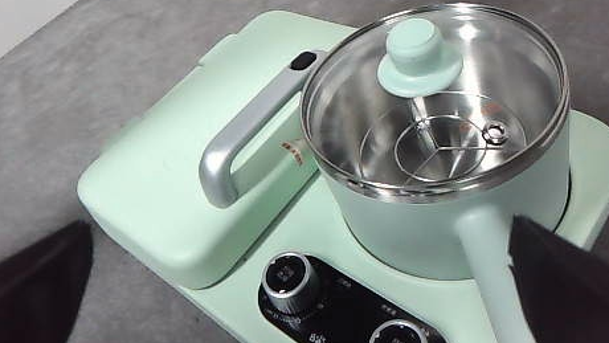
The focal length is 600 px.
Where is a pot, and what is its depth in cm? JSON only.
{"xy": [436, 110], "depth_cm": 37.7}
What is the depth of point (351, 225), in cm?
38.9
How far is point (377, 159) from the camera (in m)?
0.368
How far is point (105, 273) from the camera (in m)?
0.523
